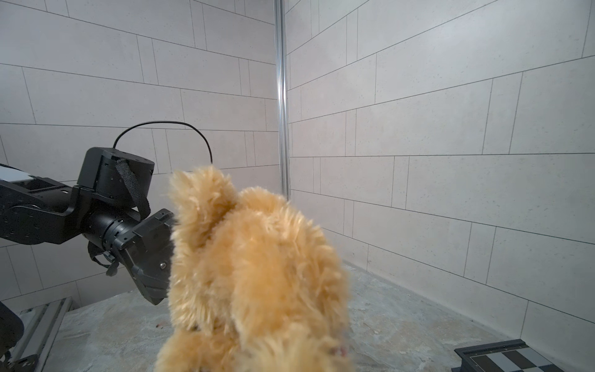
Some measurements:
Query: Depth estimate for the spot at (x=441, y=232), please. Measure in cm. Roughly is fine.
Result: Close to 50 centimeters.
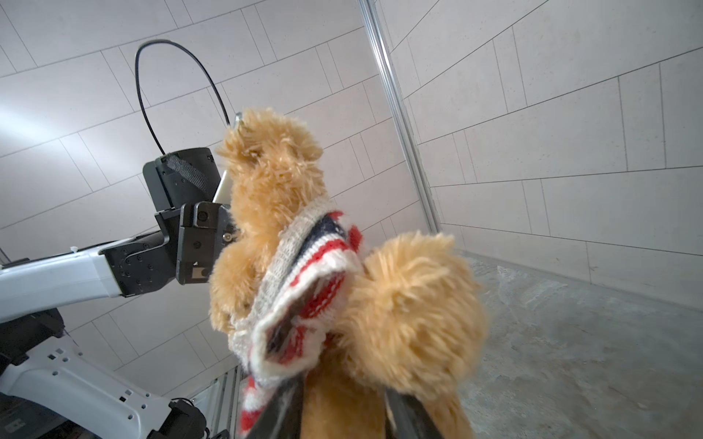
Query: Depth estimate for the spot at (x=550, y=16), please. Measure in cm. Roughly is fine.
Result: Close to 38 centimeters.
